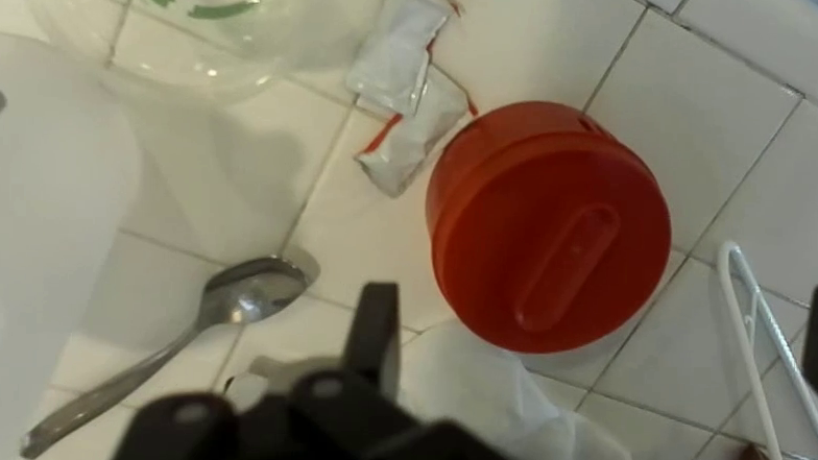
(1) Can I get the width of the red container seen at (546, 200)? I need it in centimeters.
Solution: 11.3 centimeters
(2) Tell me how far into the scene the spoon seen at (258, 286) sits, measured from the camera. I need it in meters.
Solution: 0.399 meters
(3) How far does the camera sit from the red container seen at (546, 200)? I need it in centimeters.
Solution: 35.5 centimeters
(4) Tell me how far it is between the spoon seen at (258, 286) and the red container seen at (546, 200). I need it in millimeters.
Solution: 158 millimeters
